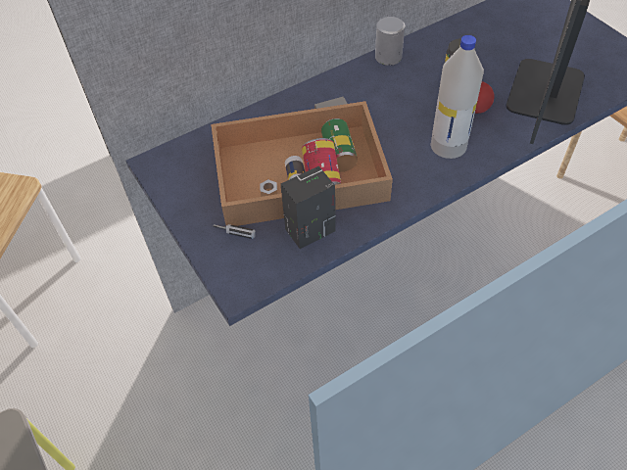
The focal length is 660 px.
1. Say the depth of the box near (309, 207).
approx. 4.4 feet
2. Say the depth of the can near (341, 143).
approx. 5.0 feet
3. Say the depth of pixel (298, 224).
approx. 4.5 feet
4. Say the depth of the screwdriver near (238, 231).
approx. 4.8 feet
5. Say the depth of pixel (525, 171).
approx. 9.2 feet
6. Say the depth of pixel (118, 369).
approx. 7.6 feet
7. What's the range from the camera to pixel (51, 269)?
approx. 8.5 feet
